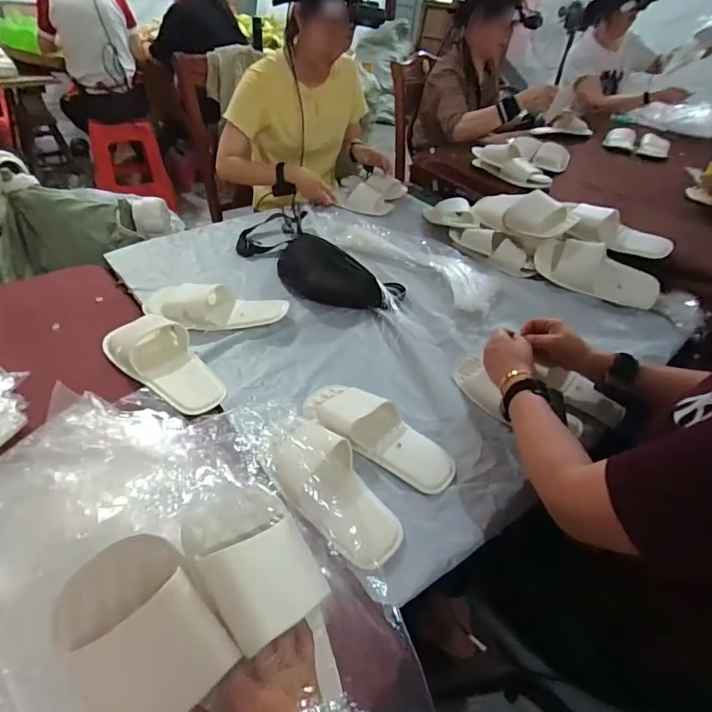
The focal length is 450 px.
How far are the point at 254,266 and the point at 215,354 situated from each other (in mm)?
290

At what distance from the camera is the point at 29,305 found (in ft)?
2.796

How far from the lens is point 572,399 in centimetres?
76.9

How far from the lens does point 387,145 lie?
235.0cm

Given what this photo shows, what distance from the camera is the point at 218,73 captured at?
53.08 inches

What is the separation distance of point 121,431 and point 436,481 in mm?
438

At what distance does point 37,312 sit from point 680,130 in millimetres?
1970

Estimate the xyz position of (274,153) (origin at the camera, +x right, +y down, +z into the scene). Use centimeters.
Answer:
(-22.7, -56.7, 126.2)

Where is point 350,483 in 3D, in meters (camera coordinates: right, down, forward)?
(-0.007, 0.175, 0.620)

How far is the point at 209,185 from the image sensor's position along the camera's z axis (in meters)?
1.502

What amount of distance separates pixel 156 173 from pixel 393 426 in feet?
6.661

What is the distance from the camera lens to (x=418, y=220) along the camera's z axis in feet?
3.972

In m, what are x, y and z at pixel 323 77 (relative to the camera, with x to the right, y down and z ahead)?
(-0.084, -0.717, 1.164)

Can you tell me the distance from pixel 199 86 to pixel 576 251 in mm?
1189

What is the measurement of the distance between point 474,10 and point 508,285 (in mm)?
1006

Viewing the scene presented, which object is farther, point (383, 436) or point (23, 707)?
point (383, 436)

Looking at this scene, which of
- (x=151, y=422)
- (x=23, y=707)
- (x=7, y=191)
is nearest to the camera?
(x=23, y=707)

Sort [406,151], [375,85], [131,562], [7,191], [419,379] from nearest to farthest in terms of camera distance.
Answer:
[131,562], [419,379], [7,191], [406,151], [375,85]

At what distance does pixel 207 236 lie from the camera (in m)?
1.061

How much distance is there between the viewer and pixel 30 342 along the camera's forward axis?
0.777 metres

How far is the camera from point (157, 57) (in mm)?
2043

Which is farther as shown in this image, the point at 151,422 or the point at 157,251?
the point at 157,251

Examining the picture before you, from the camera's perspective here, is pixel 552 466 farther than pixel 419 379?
No
